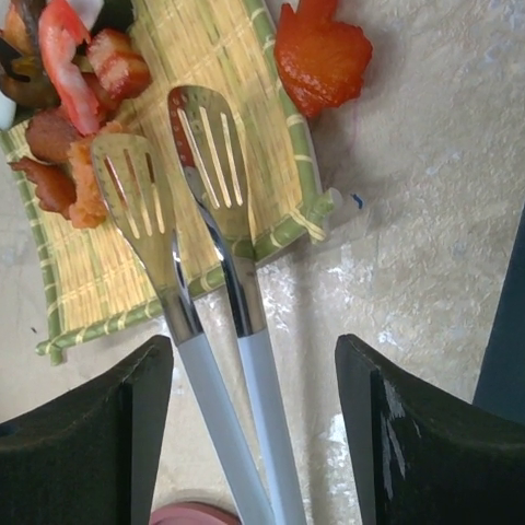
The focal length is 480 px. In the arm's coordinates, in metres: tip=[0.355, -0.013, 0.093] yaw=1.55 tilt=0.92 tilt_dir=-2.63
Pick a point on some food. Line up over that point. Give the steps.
Food: at (324, 49)
Spot straight below the gripper: (355, 317)
Offset right in the image: about -0.003 m
Offset up in the image: about 0.111 m
Image right, in the arm's axes = (cos(yaw), sin(yaw)) = (cos(1.55), sin(1.55)) = (0.021, 1.000)
Image up, in the arm's axes = (-sin(yaw), cos(yaw)) = (-1.000, 0.021)
Move = offset right * image right + offset up * image up = -0.003 * (0.021, 1.000) + 0.111 * (-1.000, 0.021) = (-0.111, -0.001) m
Target = tip + move = (0.355, -0.013) + (-0.111, -0.001) = (0.244, -0.014) m
Distance to move = sqrt((-0.111)^2 + (-0.001)^2) = 0.111 m
Lined up before moving (within 0.02 m)? 0.111 >= 0.02, so no
